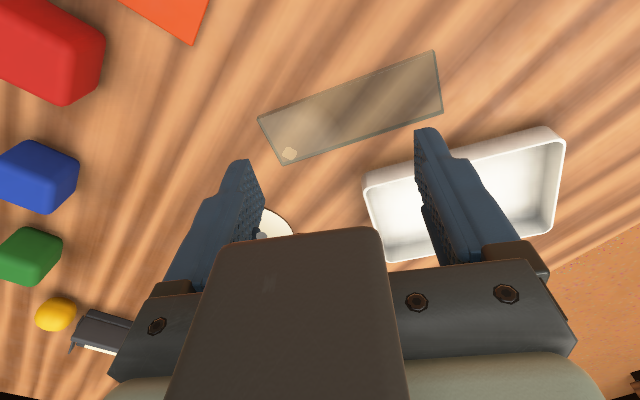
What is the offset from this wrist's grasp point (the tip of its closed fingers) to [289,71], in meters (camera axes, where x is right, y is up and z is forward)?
(-0.032, 0.093, 0.106)

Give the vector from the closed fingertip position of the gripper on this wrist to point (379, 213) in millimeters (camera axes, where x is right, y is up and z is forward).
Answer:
(62, -32, 200)

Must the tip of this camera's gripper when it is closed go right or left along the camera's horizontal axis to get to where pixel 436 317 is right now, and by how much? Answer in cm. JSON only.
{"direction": "right", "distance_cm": 1.7}

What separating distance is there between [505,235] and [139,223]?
15.85 inches

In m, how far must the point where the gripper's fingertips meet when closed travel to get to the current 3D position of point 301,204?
0.20

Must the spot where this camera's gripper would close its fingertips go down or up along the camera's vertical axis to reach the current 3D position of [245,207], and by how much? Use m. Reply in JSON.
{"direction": "down", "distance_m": 0.020}

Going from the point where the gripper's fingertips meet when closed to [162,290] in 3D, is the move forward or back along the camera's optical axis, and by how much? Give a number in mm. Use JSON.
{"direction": "back", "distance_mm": 63}

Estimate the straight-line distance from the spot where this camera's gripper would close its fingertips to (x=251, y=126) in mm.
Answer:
166

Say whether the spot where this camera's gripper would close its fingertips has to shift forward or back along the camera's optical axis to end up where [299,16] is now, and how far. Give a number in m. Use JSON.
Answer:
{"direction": "forward", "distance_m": 0.081}

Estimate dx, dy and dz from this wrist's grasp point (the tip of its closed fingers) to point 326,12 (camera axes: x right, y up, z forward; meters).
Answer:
(-0.002, 0.126, 0.079)

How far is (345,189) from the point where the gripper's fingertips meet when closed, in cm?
18.5

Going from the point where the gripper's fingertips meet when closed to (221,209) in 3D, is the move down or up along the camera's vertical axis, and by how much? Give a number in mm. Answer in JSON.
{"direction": "down", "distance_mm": 20}

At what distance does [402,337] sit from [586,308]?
2.41 metres

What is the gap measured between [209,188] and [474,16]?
29.2cm

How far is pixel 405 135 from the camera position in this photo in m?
0.30

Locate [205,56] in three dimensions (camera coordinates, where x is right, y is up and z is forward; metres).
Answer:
(-0.095, 0.119, 0.258)

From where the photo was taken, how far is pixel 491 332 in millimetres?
58

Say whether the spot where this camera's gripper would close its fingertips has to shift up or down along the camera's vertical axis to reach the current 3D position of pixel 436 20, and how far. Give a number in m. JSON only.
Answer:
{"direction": "up", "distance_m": 0.121}

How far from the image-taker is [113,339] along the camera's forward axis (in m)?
0.49

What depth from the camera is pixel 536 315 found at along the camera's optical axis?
5.9 cm
